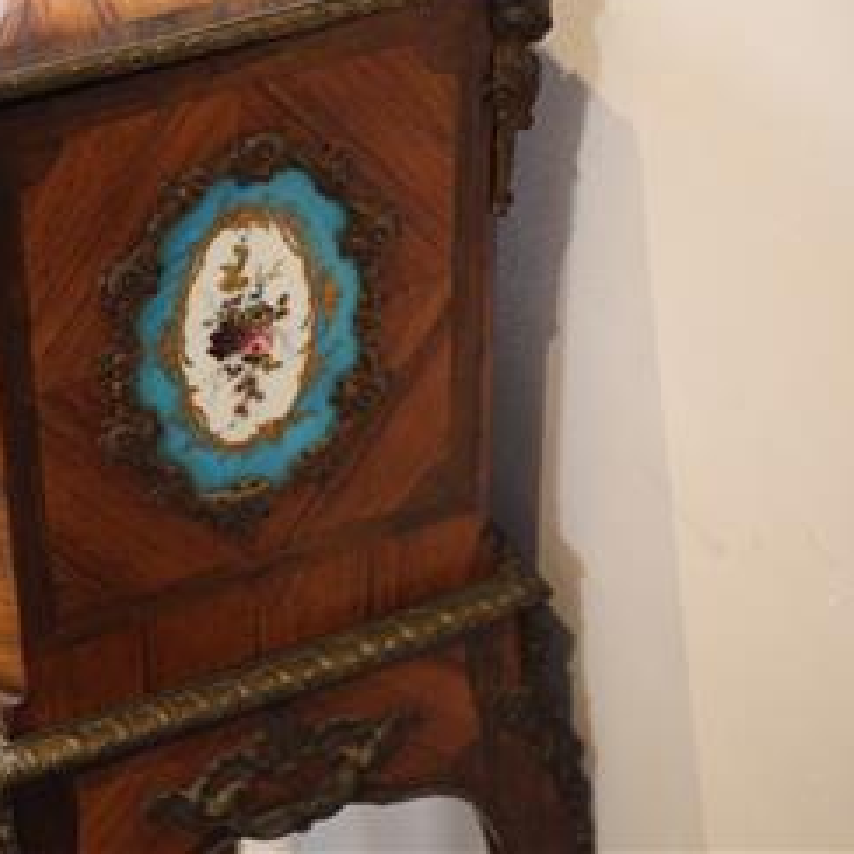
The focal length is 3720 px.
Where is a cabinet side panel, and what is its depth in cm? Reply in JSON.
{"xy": [362, 456], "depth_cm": 177.5}
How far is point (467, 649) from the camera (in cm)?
185.5
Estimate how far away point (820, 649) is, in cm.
170.9
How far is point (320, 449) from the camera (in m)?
1.758
